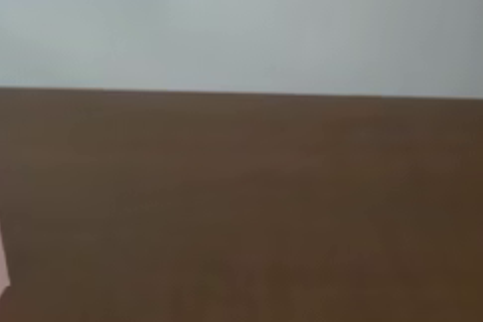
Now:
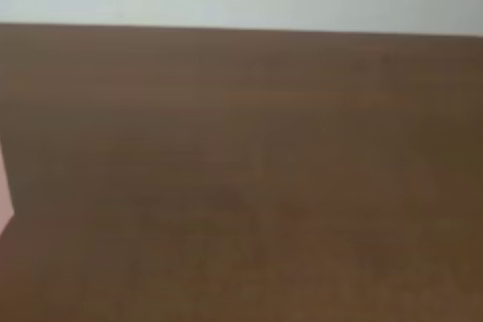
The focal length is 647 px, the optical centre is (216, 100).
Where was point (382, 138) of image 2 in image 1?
[373, 203]
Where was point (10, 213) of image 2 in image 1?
[6, 281]
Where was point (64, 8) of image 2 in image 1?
[61, 74]
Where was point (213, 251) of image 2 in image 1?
[207, 320]
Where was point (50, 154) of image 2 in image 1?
[46, 221]
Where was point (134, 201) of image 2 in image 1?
[128, 269]
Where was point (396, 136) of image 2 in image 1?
[386, 201]
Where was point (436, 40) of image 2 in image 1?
[424, 103]
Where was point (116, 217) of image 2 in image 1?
[110, 286]
